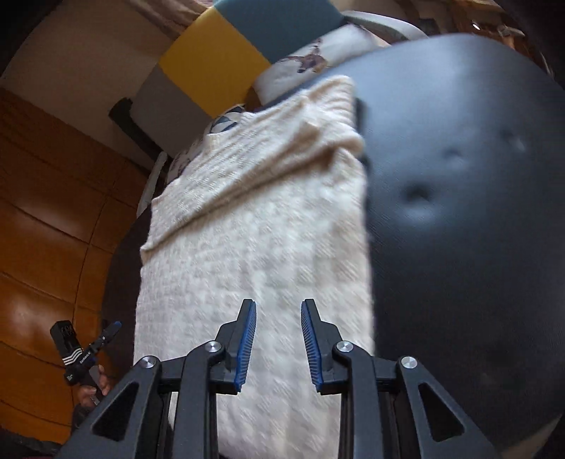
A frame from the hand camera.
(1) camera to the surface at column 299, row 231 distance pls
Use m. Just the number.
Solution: 0.183
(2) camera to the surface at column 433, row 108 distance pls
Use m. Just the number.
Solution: 0.150
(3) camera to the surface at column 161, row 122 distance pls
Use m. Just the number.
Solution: 0.888
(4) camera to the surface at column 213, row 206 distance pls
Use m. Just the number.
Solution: 0.295
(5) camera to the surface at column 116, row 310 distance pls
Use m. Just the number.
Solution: 0.595
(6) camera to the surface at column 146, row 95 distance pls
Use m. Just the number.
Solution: 0.764
